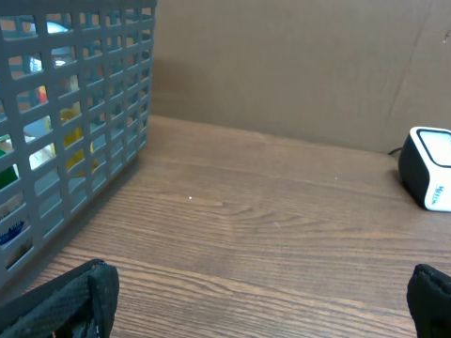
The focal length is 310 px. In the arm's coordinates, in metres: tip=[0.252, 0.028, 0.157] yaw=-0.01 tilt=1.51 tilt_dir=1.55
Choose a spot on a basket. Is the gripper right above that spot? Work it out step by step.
Basket: at (37, 139)
Going straight down, the gripper lands: below the picture
Error right in the picture ~ -0.163 m
Error up in the picture ~ 0.142 m
Picture right, in the arm's axes = (cos(yaw), sin(yaw)) = (cos(-0.01), sin(-0.01)) = (1.000, -0.010)
Picture up, in the arm's axes = (-sin(yaw), cos(yaw)) = (0.010, 1.000)
Move = error right * picture right + error up * picture up = -0.163 * (1.000, -0.010) + 0.142 * (0.010, 1.000) = (-0.162, 0.144) m
New position = tip + move = (0.252, 0.028) + (-0.162, 0.144) = (0.090, 0.172) m
Distance to move = sqrt((-0.162)**2 + 0.144**2) = 0.217 m
Lined up (within 0.02 m)? 0.217 >= 0.02, so no
